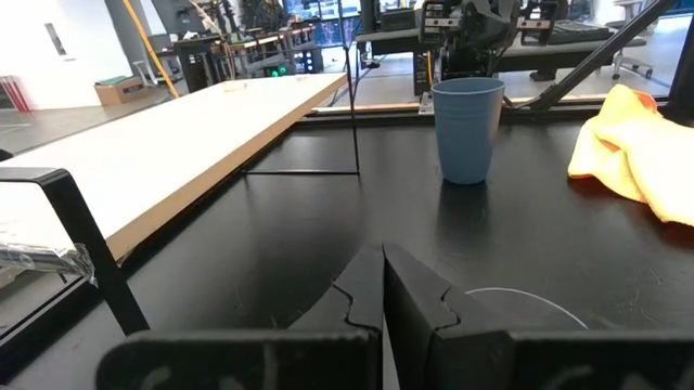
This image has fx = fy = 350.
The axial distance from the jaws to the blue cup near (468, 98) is 31.2cm.
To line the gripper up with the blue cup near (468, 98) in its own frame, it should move 12.3cm to the right and 2.8cm up.
